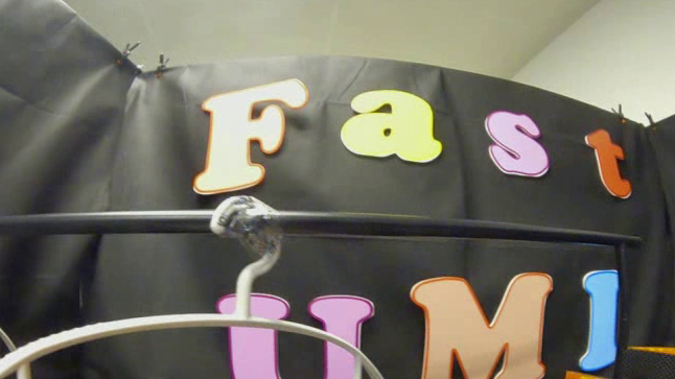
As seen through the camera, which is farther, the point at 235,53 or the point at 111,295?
the point at 235,53

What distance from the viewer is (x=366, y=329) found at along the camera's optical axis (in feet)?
1.76

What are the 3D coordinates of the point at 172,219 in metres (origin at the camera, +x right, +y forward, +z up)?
(-0.105, 0.196, -0.017)

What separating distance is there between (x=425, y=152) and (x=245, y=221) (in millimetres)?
577

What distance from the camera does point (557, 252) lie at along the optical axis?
1.927ft

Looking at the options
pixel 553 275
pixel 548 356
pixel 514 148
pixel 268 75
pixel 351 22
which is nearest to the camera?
pixel 548 356

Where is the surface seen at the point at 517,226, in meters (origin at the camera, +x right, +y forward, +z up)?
(0.153, 0.255, -0.028)

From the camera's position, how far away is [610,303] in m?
0.52

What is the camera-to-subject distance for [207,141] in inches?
29.55

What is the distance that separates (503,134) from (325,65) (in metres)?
0.50

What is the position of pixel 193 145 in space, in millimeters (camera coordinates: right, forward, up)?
(-339, 749, 134)

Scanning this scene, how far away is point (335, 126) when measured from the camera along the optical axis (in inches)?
29.53

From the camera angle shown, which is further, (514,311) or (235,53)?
(235,53)

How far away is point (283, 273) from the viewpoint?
1.941ft

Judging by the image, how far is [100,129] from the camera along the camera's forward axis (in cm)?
69.4

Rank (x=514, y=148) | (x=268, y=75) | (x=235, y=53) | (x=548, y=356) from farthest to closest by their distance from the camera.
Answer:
(x=235, y=53), (x=268, y=75), (x=514, y=148), (x=548, y=356)

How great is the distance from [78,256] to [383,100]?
2.633 ft

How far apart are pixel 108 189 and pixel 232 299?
462 mm

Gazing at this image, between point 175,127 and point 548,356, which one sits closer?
point 548,356

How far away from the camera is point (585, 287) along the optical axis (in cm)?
54.0

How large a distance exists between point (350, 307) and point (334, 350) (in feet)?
0.31

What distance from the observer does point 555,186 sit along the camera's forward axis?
0.68 meters

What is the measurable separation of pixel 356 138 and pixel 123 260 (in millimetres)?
591
